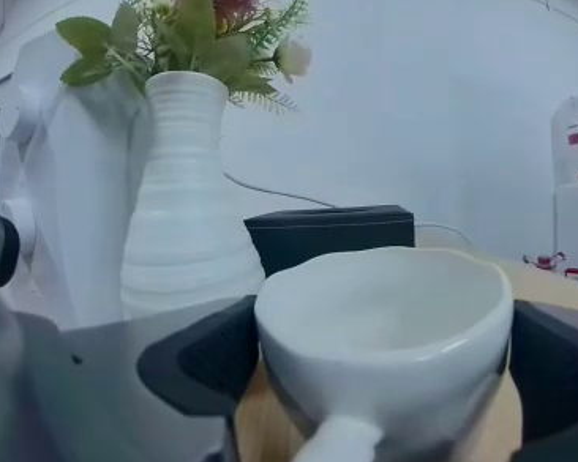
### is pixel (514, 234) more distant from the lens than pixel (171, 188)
yes

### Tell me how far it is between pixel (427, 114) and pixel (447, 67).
0.290 m

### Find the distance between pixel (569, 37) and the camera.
0.517 m

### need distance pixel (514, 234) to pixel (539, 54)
1.153 m

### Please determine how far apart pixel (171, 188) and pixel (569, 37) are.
2.324 m

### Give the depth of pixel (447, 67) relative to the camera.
0.753 m

